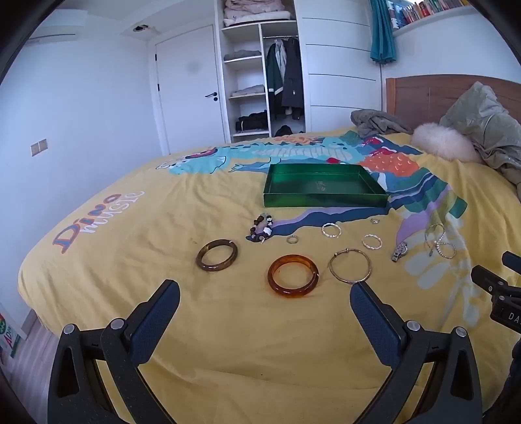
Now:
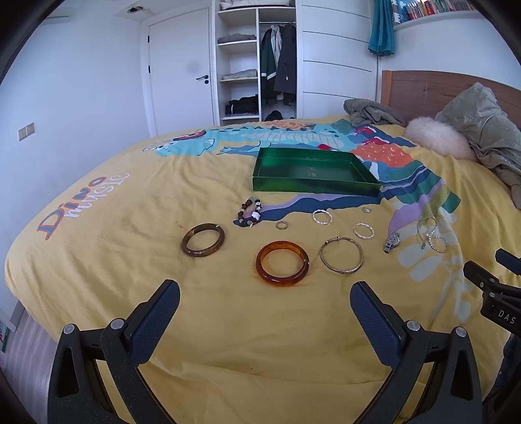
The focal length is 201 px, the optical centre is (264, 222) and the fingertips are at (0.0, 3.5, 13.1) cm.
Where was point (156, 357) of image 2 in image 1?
[170, 364]
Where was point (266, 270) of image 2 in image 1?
[277, 283]
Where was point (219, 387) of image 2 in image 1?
[229, 392]
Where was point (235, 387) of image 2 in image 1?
[244, 392]
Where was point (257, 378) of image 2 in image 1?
[265, 383]
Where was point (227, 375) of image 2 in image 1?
[237, 381]
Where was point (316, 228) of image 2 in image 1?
[326, 241]
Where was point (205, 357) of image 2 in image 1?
[217, 364]
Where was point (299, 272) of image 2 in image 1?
[309, 284]
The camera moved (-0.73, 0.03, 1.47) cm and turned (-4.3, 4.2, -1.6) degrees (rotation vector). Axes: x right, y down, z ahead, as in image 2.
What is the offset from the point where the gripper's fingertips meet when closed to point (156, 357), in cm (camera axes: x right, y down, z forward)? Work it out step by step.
Match in image 1: (170, 364)
Lens distortion: too large to triangulate
Depth ≈ 16.2 cm
Right of the camera ≈ -12.1 cm
Down from the camera ≈ 15.1 cm
Offset = (right, down, depth) - fingertips = (-12.1, 15.1, 16.2) - (0.0, 3.5, 13.1) = (-12.1, 11.6, 3.1) cm
Between the fingers? no
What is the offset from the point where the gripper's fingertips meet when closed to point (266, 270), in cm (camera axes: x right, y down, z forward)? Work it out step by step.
Match in image 1: (277, 283)
Lens distortion: small
Corrected for the turn = (277, 283) rotated by (4.3, -4.2, 1.6) degrees = (261, 267)
Parallax in x = 261 - 266 = -5 px, too small to triangulate
Depth ≈ 27.5 cm
Right of the camera ≈ 0.2 cm
Down from the camera ≈ 6.7 cm
Offset = (right, down, depth) - fingertips = (0.2, 6.7, 27.5) - (0.0, 3.5, 13.1) = (0.2, 3.2, 14.4) cm
Between the fingers? no
